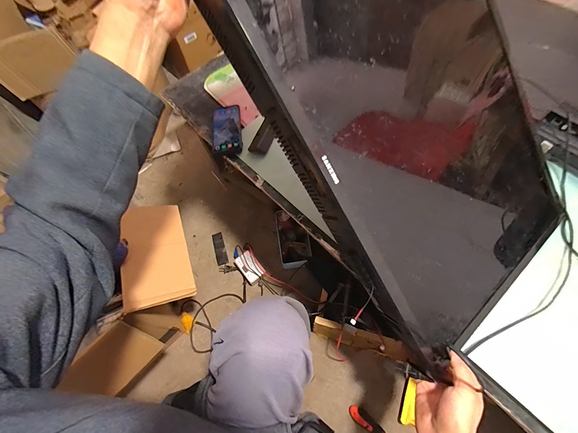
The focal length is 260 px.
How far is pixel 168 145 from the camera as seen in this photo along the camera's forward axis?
106.9cm

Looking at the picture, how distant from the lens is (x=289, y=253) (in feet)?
2.632

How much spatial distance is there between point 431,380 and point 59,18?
3.673 ft

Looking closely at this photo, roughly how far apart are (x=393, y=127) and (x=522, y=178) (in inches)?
11.32

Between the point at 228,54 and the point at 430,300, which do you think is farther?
the point at 430,300

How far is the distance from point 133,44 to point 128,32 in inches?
0.41

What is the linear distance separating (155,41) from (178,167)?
0.798 meters

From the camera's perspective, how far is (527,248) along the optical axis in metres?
0.462

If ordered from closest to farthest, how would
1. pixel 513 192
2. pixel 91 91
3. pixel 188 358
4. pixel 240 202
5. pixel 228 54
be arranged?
1. pixel 91 91
2. pixel 228 54
3. pixel 513 192
4. pixel 188 358
5. pixel 240 202

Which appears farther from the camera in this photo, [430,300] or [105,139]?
[430,300]

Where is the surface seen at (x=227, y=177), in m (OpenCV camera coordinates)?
(-0.224, -0.140, 0.938)

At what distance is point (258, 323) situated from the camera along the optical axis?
291mm

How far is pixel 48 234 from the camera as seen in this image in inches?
9.62

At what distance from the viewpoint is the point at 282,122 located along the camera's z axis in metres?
0.321

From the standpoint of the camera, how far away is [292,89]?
285 millimetres

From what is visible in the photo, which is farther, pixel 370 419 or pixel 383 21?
pixel 370 419

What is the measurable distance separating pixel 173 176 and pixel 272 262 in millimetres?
522

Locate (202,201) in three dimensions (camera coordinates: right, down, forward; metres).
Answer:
(-0.312, -0.054, 0.937)

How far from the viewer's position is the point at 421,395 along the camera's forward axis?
0.389m

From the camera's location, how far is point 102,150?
0.892ft

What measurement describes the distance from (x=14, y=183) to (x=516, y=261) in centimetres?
70.1

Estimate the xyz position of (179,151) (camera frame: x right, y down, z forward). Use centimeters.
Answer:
(-44.9, -26.9, 106.3)

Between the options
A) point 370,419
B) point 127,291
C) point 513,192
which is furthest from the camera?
point 370,419
